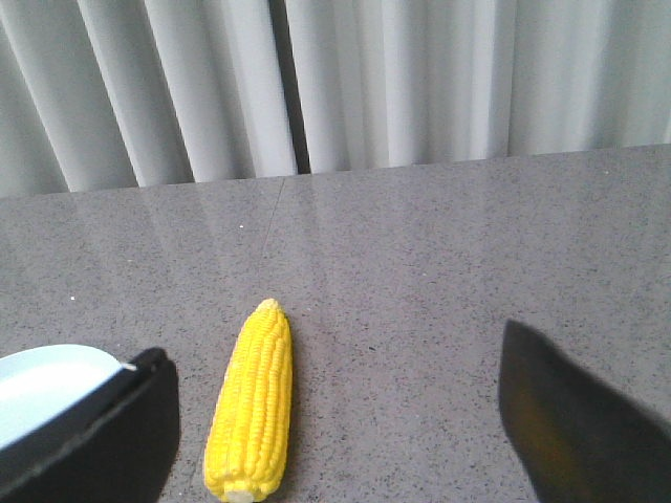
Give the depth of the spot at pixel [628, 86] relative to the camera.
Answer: approx. 27.0 in
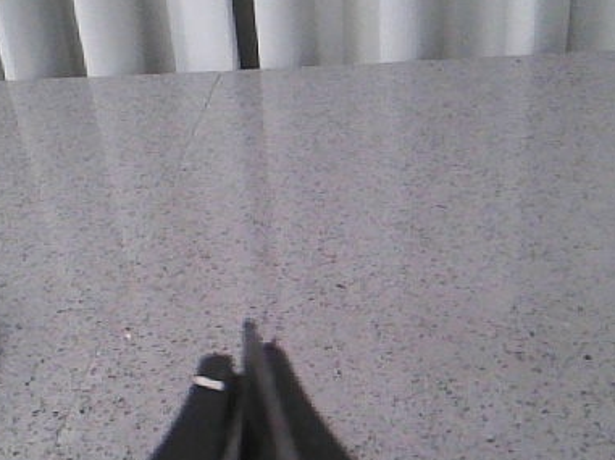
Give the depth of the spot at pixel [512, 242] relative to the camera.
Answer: approx. 18.6 in
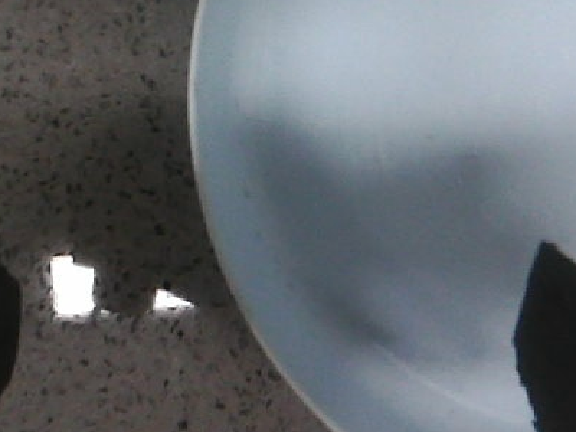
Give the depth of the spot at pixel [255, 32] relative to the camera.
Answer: approx. 6.0 in
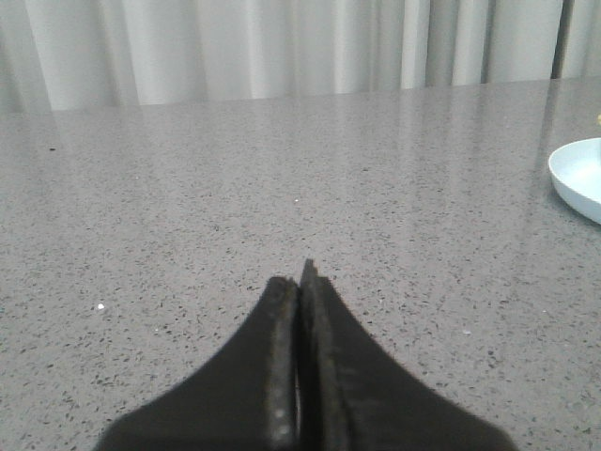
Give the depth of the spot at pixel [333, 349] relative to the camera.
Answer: approx. 3.2 in
